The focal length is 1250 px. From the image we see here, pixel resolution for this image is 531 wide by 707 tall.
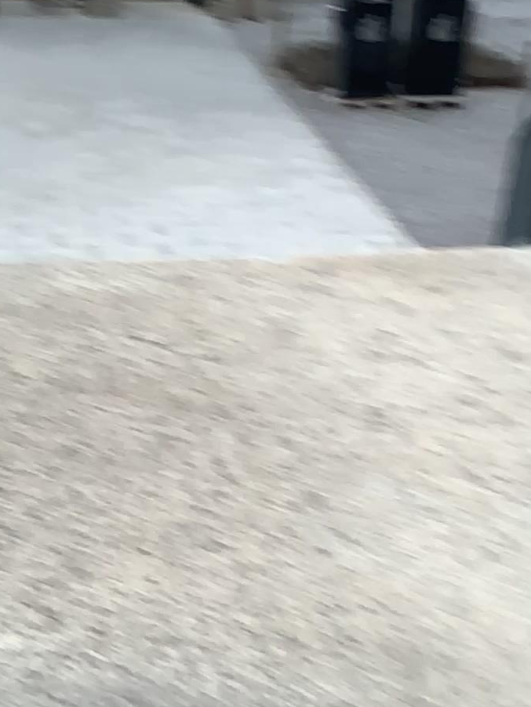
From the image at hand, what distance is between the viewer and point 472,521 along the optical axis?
8.82 feet

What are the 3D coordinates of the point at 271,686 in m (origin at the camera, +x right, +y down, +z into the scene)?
(0.01, 0.58, 2.15)

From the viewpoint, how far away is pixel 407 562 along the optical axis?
253cm

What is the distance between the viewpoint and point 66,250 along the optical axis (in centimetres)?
405

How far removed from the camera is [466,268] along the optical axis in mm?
4082

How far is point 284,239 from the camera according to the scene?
13.8 feet

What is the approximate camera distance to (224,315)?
12.1 ft

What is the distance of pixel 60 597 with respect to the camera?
2346mm

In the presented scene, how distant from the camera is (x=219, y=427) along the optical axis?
3.04 m

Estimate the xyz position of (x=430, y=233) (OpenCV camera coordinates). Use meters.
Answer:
(0.58, -0.42, 4.51)

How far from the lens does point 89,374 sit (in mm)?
3268

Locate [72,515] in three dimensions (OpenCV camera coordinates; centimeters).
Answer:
(-41, 34, 263)
